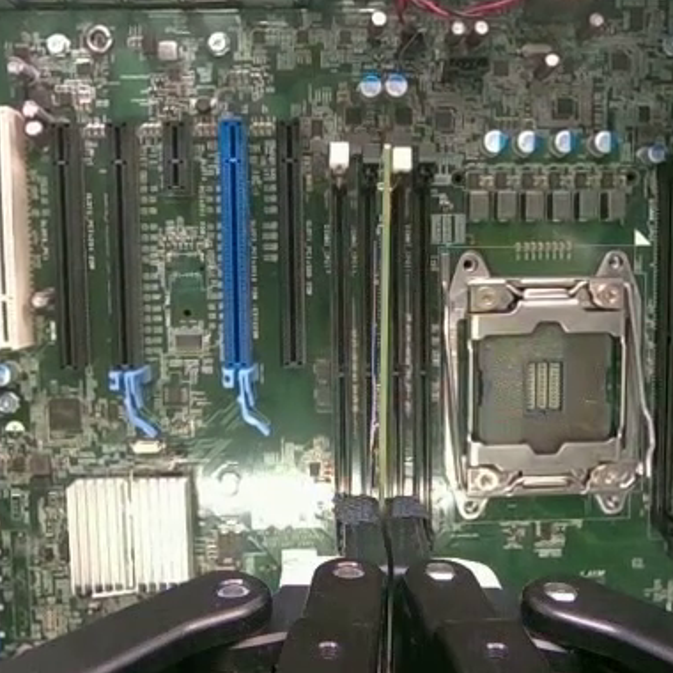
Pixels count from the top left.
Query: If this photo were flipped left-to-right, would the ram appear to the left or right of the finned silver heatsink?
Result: left
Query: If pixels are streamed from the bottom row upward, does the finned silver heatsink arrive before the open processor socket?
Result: yes
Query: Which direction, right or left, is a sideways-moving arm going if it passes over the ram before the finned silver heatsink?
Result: left
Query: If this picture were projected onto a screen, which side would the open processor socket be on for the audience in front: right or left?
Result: right
